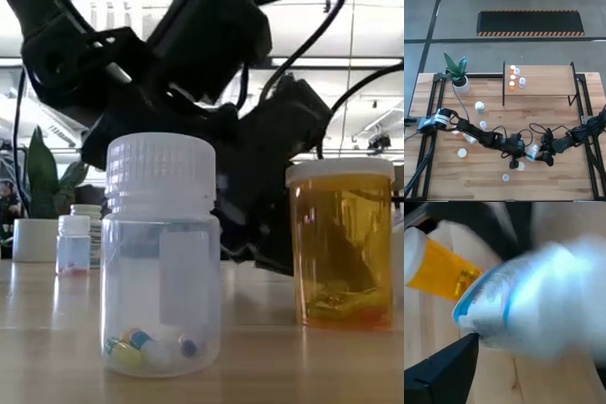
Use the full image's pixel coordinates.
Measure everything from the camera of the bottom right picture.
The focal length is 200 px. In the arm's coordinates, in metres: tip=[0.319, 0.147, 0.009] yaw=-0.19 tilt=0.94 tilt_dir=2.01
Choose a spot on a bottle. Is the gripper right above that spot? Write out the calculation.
Bottle: pixel (547, 305)
Going straight down, the gripper lands at: (542, 346)
Offset right in the image: about 0.023 m
Offset up in the image: about 0.008 m
Image right, in the arm's axes = (cos(yaw), sin(yaw)) = (cos(-0.19), sin(-0.19)) = (0.982, -0.189)
Image up, in the arm's axes = (-sin(yaw), cos(yaw)) = (0.189, 0.982)
Move = offset right * image right + offset up * image up = 0.023 * (0.982, -0.189) + 0.008 * (0.189, 0.982) = (0.024, 0.004) m
New position = tip + move = (0.319, 0.147) + (0.024, 0.004) = (0.343, 0.151) m
Distance to move = sqrt(0.024^2 + 0.004^2) = 0.024 m
Lined up (within 0.02 m)? 0.024 >= 0.02, so no
